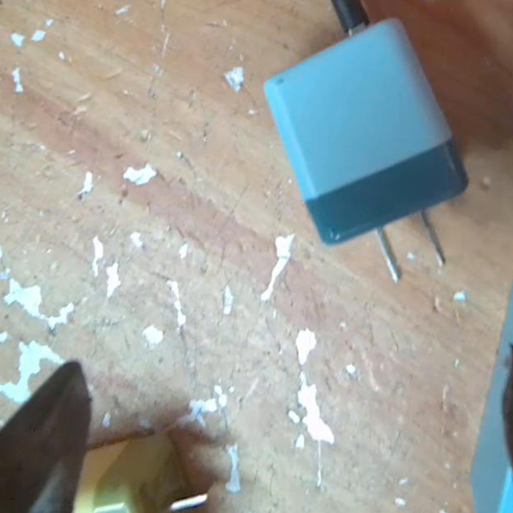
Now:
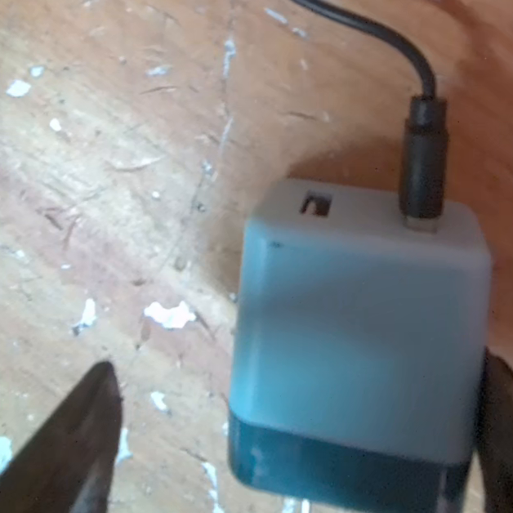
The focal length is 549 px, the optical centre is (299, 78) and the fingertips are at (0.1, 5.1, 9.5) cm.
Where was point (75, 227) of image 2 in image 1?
[76, 123]
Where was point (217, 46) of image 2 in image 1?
out of view
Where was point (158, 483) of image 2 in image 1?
[139, 303]
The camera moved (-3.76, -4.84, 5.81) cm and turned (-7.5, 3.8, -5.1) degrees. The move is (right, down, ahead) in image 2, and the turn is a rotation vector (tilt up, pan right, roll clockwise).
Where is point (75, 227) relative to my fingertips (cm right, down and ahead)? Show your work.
In image 1: (76, 123)
Lens distortion: small
With the camera's turn undone = (76, 123) rotated by (7.5, -3.8, 5.1) degrees = (32, 29)
Parallax in y = 29 − 227 = -198 px
Pixels from centre = 29 − 78 = -49 px
Depth = (focal length × move down − pixels from centre × move ahead) / parallax = (549 × (-4.84) − (-49) × 5.81) / (-198) = (-2657.16 − (-284.69)) / (-198) = -2372.47 / (-198) = 12.0 cm
Right of the camera ≈ -4.9 cm
Down from the camera ≈ 3.1 cm
From the fingertips = (right, down, depth) − fingertips = (-4.9, 3.1, 12.0) − (0.1, 5.1, 9.5) = (-5.0, -2.0, 2.5) cm
Between the fingers? no
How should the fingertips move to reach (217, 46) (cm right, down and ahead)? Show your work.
In image 1: out of view, so can't triangulate
Depth ≈ 11.2 cm
Right of the camera = (x − centre x) × depth / focal length = (217 − 299) × 11.2 / 549 = -1.7 cm
Down from the camera = (y − centre y) × depth / focal length = (46 − 78) × 11.2 / 549 = -0.7 cm
From the fingertips = (right, down, depth) − fingertips = (-1.7, -0.7, 11.2) − (0.1, 5.1, 9.5) = (-1.8, -5.8, 1.7) cm
Between the fingers? no
